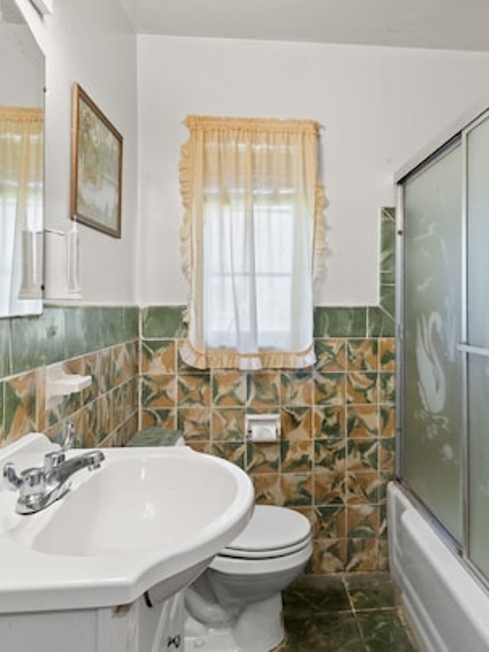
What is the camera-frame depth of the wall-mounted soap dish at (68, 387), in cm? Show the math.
Opposite edges: (45, 382), (92, 382)
Actual size across the line of sight ≈ 12.2 cm
Size in pixels = 92 - 45 = 47 px
Focal length ≈ 470 px
Distance from the camera = focal length × actual size / size in pixels = 470 × 12.2 / 47 = 122.0 cm
